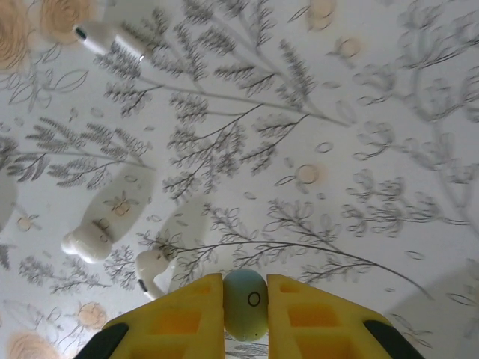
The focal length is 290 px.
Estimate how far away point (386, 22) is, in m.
0.115
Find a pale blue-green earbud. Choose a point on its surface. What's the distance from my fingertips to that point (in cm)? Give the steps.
Where the fingertips would meet: pixel (245, 290), depth ≈ 9.3 cm
Pale blue-green earbud: pixel (247, 308), depth ≈ 8.3 cm
Forward = object depth - fingertip depth = 8.3 - 9.3 = -1.0 cm
Right of the fingertips ≈ 0.0 cm
Down from the fingertips ≈ 0.1 cm
Total distance = sqrt(forward^2 + right^2 + down^2) = sqrt((-1.0)^2 + 0.0^2 + 0.1^2) = 1.0 cm
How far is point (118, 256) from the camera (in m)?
0.157
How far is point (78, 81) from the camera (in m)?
0.145
